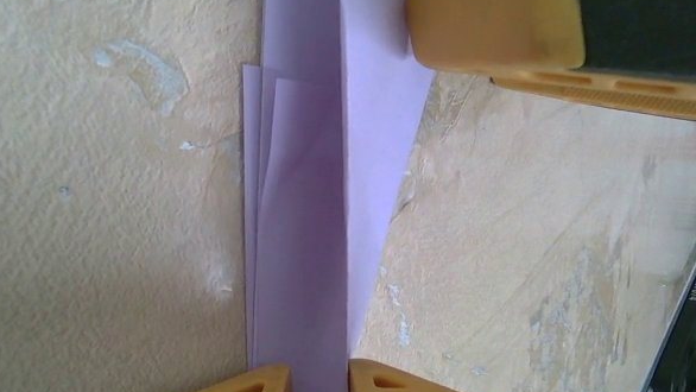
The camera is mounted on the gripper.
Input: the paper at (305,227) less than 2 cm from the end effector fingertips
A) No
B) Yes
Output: A
